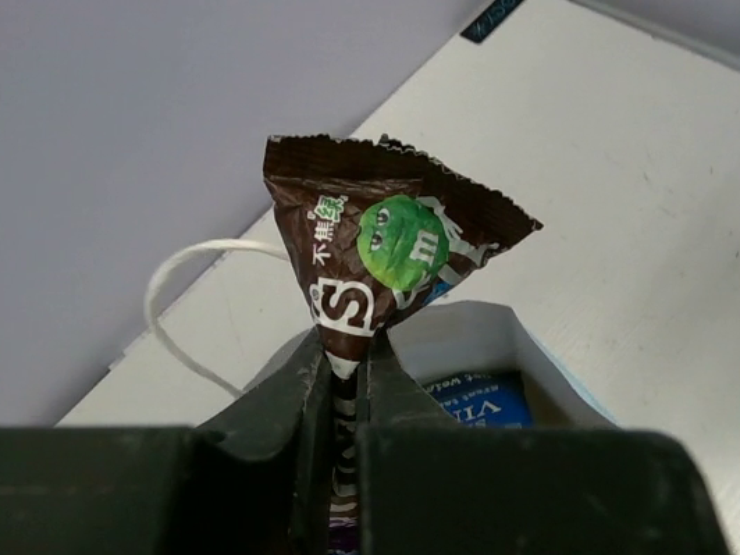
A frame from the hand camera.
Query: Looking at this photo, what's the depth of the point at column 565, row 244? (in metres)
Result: 0.534 m
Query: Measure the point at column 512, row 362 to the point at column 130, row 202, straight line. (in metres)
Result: 0.370 m
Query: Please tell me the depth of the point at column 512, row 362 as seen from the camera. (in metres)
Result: 0.291 m
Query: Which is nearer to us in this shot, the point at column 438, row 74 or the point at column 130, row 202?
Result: the point at column 130, row 202
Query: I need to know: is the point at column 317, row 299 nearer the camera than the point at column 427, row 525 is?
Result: no
